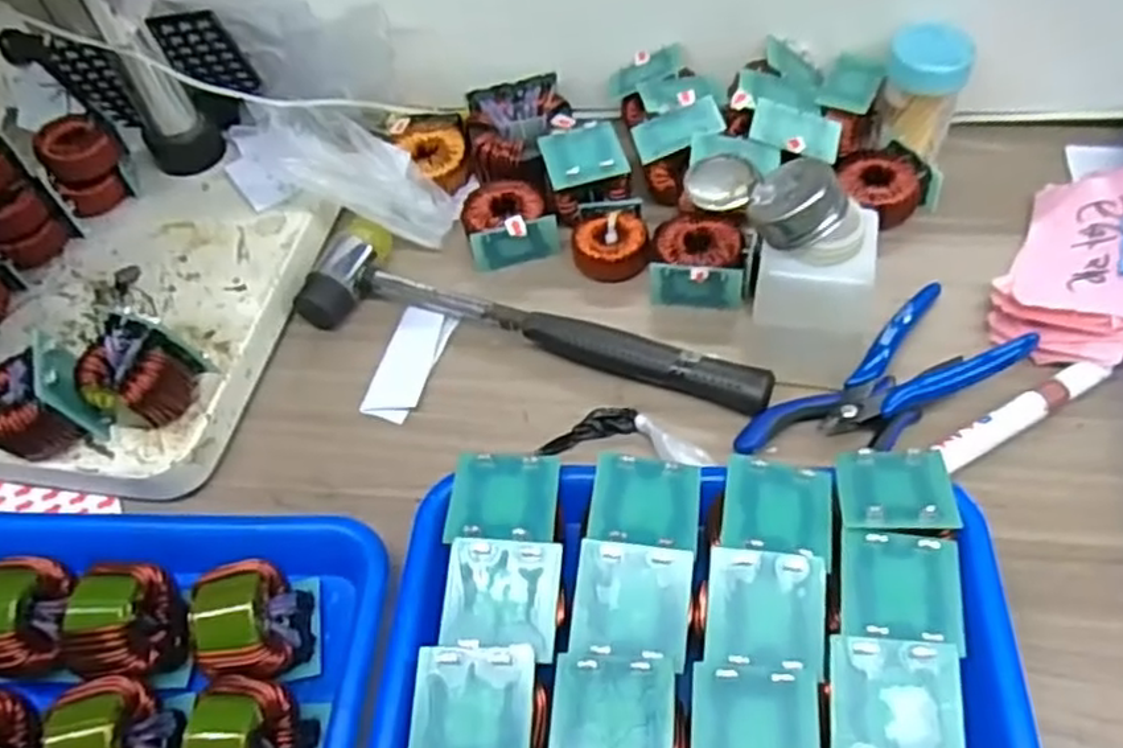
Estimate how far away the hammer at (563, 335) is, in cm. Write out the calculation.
Edges: (310, 271), (749, 417)
Actual span across the view ≈ 25.1 cm
Span in the image = sqrt((749 - 310)^2 + (417 - 271)^2) = 463 px
Focal length ≈ 840 px
Depth = focal length * actual span / span in the image = 840 * 25.1 / 463 = 45.5 cm
